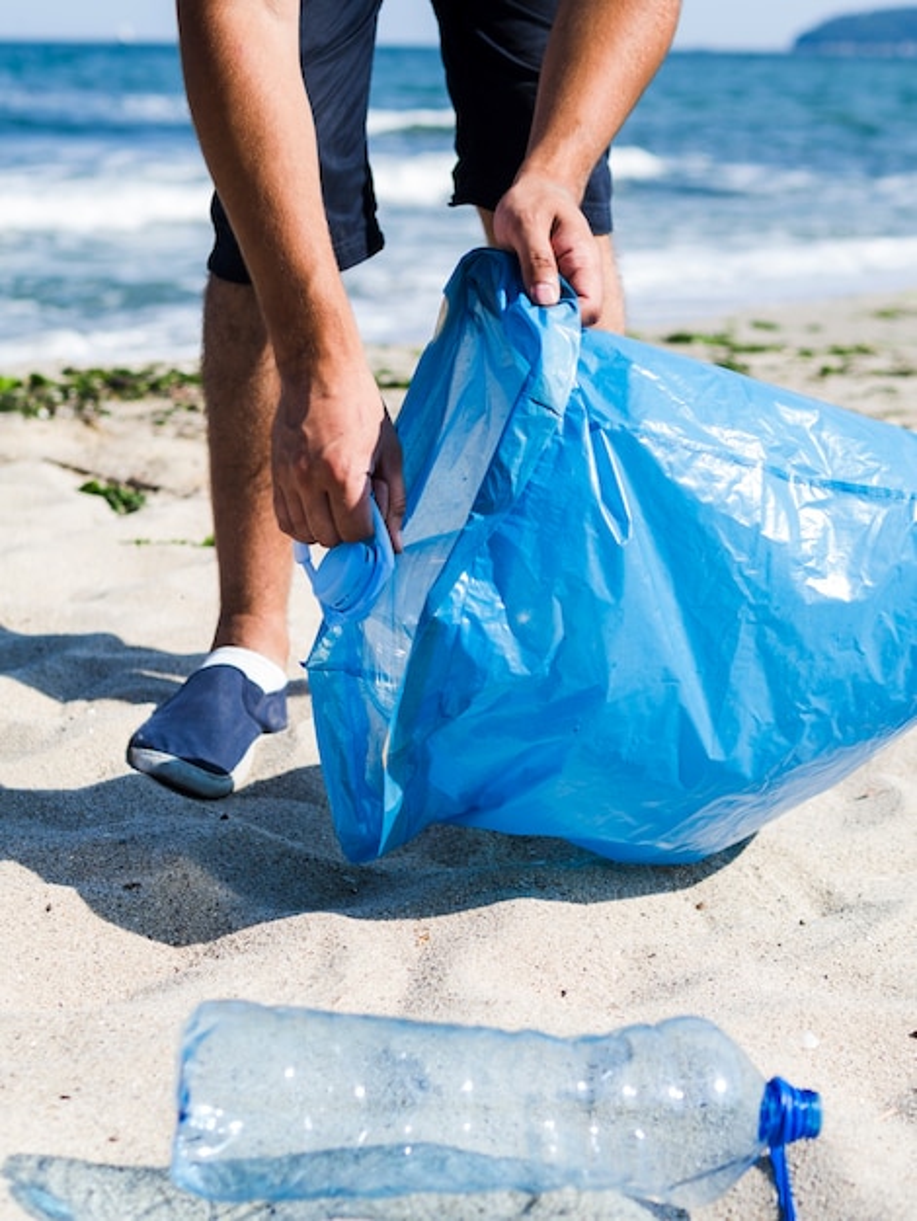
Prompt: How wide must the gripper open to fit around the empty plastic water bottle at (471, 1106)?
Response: Around 3.1 inches across.

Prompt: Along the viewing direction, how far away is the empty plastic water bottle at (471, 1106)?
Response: Looks like 43.3 inches.

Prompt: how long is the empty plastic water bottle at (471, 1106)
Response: I make the empty plastic water bottle at (471, 1106) about 12.2 inches.

